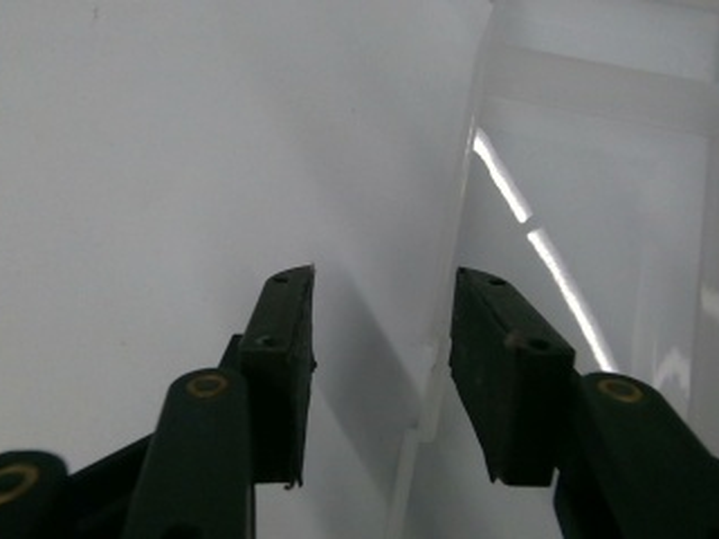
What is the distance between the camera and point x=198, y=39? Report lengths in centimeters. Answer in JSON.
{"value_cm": 14.4}

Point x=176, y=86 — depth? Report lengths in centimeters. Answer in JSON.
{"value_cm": 14.0}

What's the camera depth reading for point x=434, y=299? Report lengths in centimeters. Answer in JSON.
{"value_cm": 12.9}

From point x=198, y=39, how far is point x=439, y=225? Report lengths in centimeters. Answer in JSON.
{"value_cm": 9.1}

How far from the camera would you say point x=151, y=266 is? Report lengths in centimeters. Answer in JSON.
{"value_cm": 12.9}

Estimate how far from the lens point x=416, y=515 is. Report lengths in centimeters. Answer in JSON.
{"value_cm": 11.8}

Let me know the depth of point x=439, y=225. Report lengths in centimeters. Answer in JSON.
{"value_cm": 13.3}

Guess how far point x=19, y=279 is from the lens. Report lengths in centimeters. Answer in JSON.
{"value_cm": 12.7}

